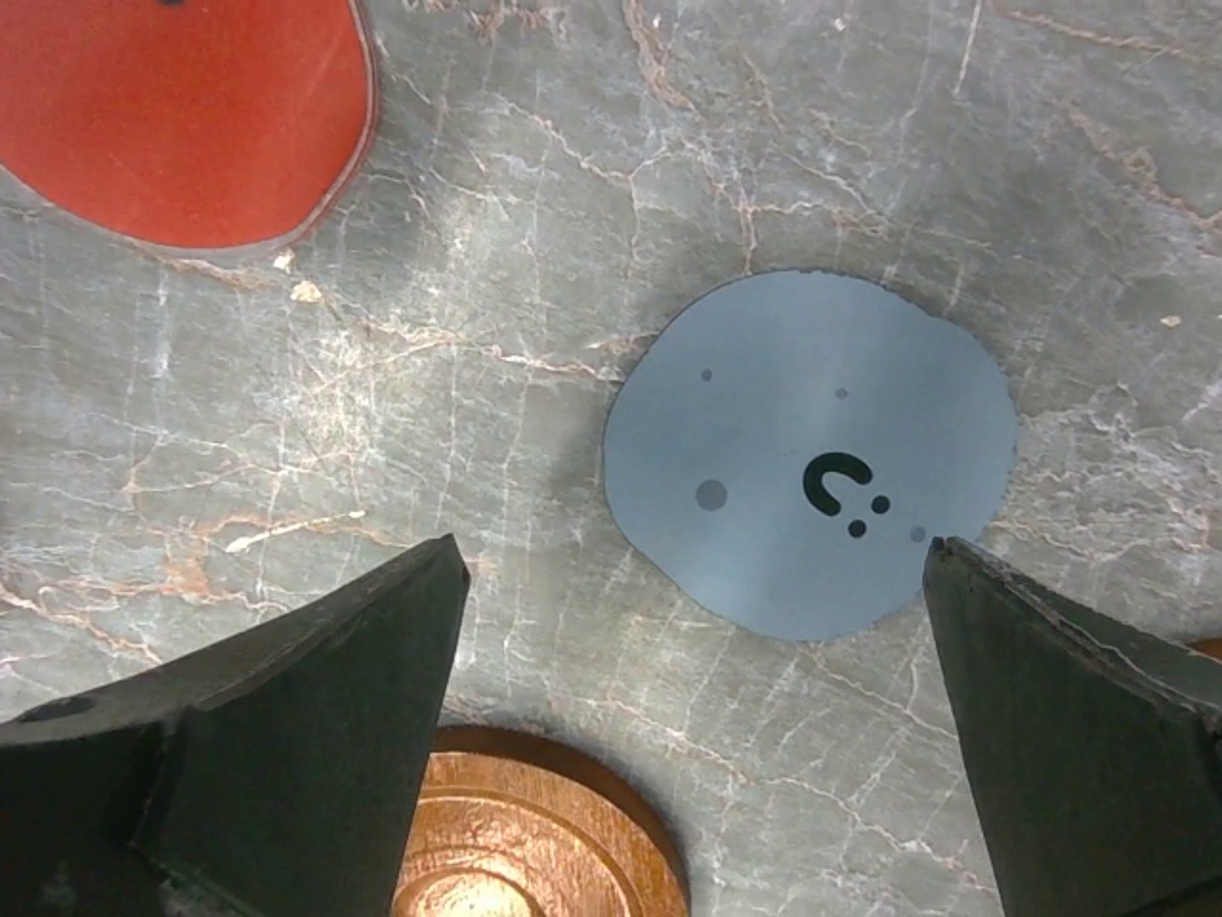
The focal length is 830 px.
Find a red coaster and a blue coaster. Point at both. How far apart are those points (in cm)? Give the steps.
Red coaster: pixel (172, 113), depth ≈ 16.4 cm
Blue coaster: pixel (814, 428), depth ≈ 18.1 cm
Offset across the image ≈ 14.5 cm
Depth offset = 18.1 − 16.4 = 1.7 cm
Straight-line distance = √(offset across the image² + depth offset²) = √(14.5² + 1.7²) = 14.6 cm
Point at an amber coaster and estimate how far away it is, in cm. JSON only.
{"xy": [539, 841], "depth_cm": 19.6}
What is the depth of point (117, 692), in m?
0.082
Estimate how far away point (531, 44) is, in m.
0.163
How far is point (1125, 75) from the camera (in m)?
0.166
